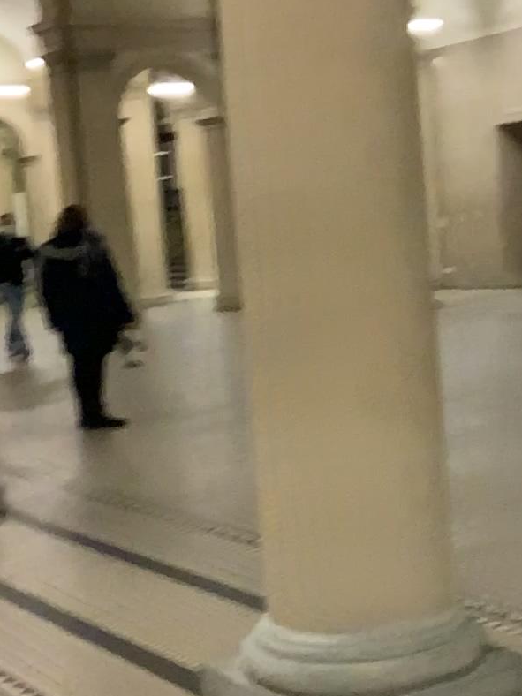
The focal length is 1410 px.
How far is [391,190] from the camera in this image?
3.78m

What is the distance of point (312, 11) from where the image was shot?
12.2 feet

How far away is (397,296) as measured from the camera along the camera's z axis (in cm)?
383

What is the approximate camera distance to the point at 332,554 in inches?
151

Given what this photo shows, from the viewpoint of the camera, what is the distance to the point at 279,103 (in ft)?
12.3

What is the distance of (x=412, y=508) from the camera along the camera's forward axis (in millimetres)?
3903

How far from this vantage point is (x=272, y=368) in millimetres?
3843

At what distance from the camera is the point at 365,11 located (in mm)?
3741
